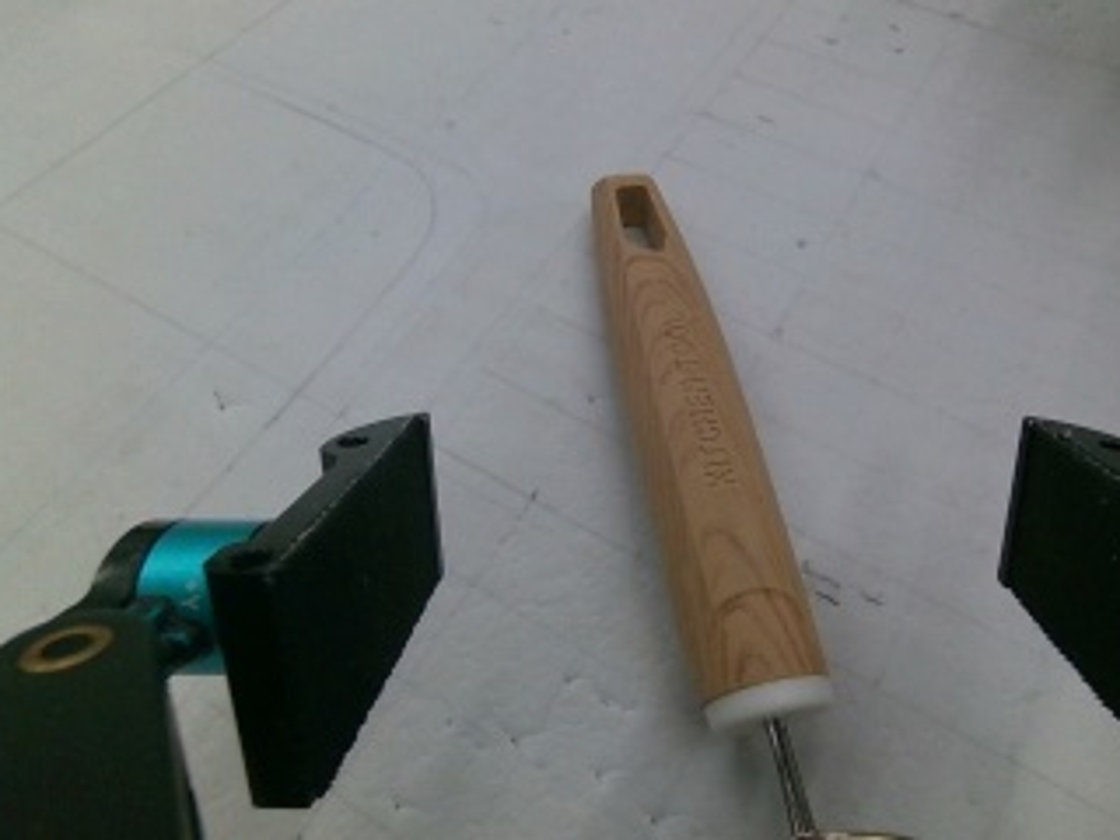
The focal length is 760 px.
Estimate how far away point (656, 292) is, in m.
0.154
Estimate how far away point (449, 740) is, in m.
0.127
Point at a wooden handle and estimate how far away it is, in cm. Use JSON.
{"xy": [747, 631], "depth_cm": 11.6}
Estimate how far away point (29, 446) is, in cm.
15.3
